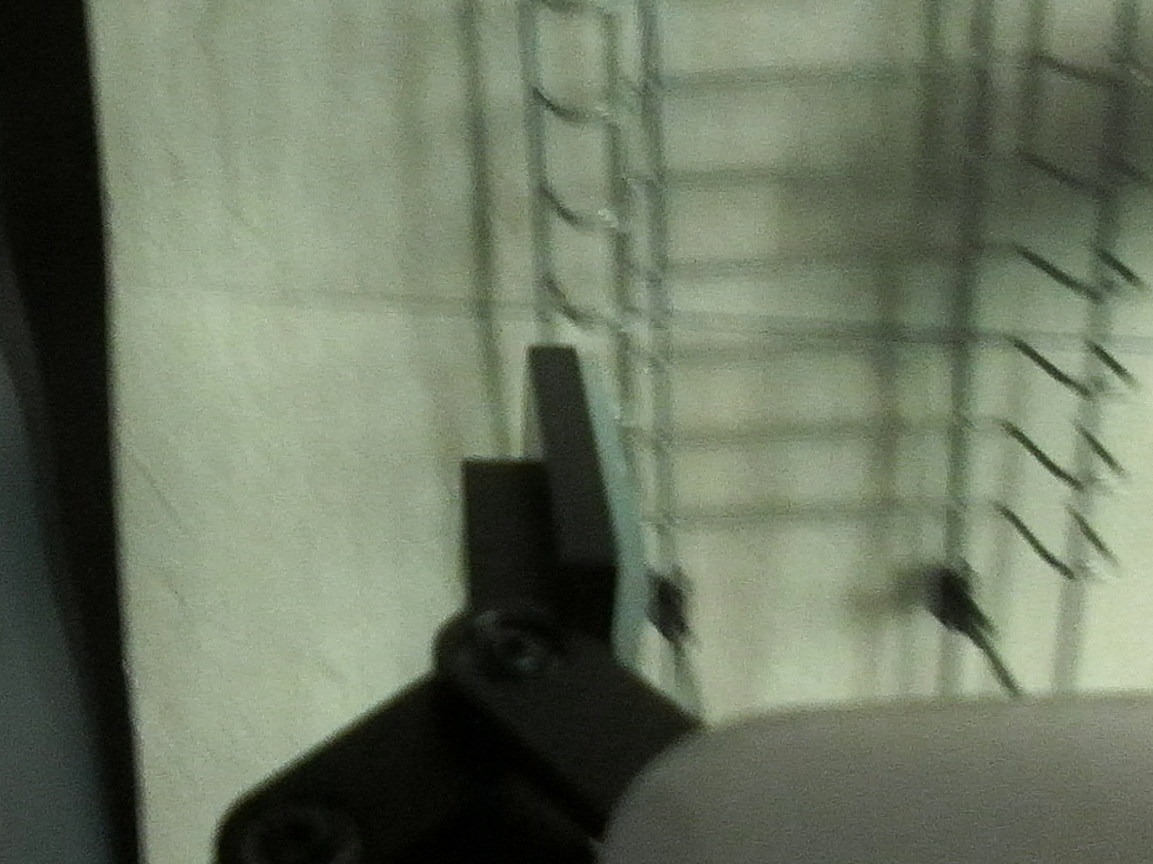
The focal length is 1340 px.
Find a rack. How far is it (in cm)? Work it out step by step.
Position in the image: (794, 74)
Edges: (531, 217), (1126, 217)
Size in pixels = 1126 - 531 = 595 px
Physical size: about 17.2 cm
Distance from the camera = focal length * physical size / size in pixels = 1340 * 17.2 / 595 = 38.7 cm
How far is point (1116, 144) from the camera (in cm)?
38.0
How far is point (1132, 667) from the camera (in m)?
0.440
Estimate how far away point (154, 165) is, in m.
0.400
